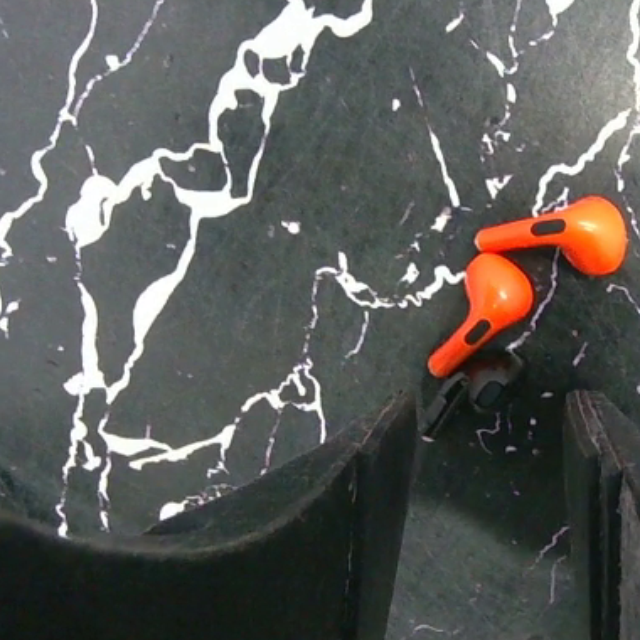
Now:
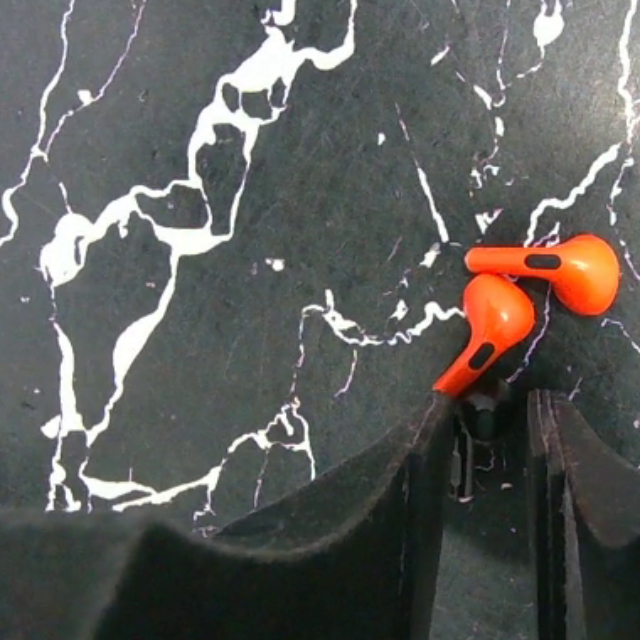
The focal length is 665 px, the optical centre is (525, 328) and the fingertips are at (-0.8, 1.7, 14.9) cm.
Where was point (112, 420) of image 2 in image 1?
[131, 378]
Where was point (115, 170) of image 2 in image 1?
[140, 134]
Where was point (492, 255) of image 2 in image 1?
[498, 231]
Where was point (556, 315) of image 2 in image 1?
[563, 280]
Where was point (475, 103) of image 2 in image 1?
[488, 70]
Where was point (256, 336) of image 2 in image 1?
[271, 297]
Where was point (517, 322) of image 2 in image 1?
[516, 300]
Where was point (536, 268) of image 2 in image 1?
[543, 235]
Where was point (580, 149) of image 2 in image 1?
[589, 116]
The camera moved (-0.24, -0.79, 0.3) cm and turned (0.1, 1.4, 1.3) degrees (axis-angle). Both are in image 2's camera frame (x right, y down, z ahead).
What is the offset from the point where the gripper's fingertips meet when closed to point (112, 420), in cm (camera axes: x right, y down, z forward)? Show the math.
Same point in image 1: (131, 378)
Lens distortion: small
Corrected for the turn = (131, 378) rotated by (-0.1, -1.4, -1.3) degrees = (110, 389)
Disparity in y = 389 - 420 = -31 px
Pixels from centre = 389 - 328 = 61 px
Depth = (focal length · move down - pixels from centre · move ahead) / disparity = (665 · (-0.79) - 61 · 0.3) / (-31) = (-525.35 - 18.3) / (-31) = -543.65 / (-31) = 17.5 cm
Right of the camera ≈ -11.0 cm
Down from the camera ≈ 2.5 cm
From the fingertips = (right, down, depth) - fingertips = (-11.0, 2.5, 17.5) - (-0.8, 1.7, 14.9) = (-10.2, 0.8, 2.6) cm
If I closed now, would that point be between the fingertips? no
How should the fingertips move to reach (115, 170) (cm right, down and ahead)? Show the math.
Same point in image 1: (140, 134)
Lens distortion: small
Corrected for the turn = (140, 134) rotated by (-0.1, -1.4, -1.3) degrees = (114, 142)
Disparity in y = 142 - 170 = -28 px
Pixels from centre = 142 - 328 = -186 px
Depth = (focal length · move down - pixels from centre · move ahead) / disparity = (665 · (-0.79) - (-186) · 0.3) / (-28) = (-525.35 - (-55.8)) / (-28) = -469.55 / (-28) = 16.8 cm
Right of the camera = (x - centre x) · depth / focal length = (115 - 525) · 16.8 / 665 = -10.4 cm
Down from the camera = (y - centre y) · depth / focal length = (170 - 328) · 16.8 / 665 = -4.0 cm
From the fingertips = (right, down, depth) - fingertips = (-10.4, -4.0, 16.8) - (-0.8, 1.7, 14.9) = (-9.6, -5.7, 1.9) cm
If I closed now, would that point be between the fingertips? no
